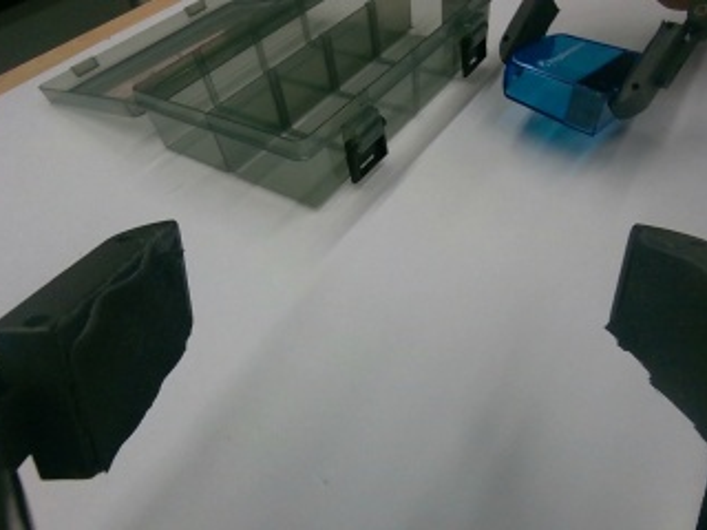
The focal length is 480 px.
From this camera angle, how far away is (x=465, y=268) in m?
0.206

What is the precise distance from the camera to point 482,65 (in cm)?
32.0

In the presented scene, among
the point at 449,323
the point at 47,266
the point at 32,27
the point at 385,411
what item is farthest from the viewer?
the point at 32,27

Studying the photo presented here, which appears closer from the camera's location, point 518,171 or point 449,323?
point 449,323

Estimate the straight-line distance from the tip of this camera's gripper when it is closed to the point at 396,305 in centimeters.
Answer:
8.8

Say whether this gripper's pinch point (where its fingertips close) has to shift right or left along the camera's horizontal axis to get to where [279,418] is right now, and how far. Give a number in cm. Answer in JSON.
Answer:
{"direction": "left", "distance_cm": 3.9}

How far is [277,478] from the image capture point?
0.518 feet

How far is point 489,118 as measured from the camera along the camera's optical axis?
0.910ft

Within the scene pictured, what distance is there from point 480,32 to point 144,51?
273mm

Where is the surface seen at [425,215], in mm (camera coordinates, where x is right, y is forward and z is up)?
(35, 231, 24)

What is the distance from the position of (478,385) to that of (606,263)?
0.080 meters

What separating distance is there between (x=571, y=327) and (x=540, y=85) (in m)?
0.128

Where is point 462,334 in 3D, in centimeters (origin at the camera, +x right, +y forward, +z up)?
(4.2, 18.4, -2.7)

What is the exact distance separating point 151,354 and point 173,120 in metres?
0.222

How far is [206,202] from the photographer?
10.29 inches

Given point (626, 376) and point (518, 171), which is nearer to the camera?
point (626, 376)

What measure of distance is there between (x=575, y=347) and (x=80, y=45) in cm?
54.4

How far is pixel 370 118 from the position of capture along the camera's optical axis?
0.235 m

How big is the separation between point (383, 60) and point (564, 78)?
14.6 cm

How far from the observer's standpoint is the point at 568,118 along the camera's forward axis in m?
0.232

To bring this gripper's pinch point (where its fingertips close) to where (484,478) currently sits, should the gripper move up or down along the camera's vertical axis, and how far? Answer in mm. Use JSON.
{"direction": "down", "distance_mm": 65}

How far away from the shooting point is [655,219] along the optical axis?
21.0 cm

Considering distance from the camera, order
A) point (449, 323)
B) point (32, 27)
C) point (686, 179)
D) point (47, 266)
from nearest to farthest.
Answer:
point (449, 323) < point (686, 179) < point (47, 266) < point (32, 27)

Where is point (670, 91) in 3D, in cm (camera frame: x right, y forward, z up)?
(18.6, 27.3, 10.1)

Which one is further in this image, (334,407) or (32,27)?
(32,27)

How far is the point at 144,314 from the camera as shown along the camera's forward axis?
8.1 centimetres

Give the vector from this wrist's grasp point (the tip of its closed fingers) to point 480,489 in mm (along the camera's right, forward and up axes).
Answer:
(27, 36, -68)
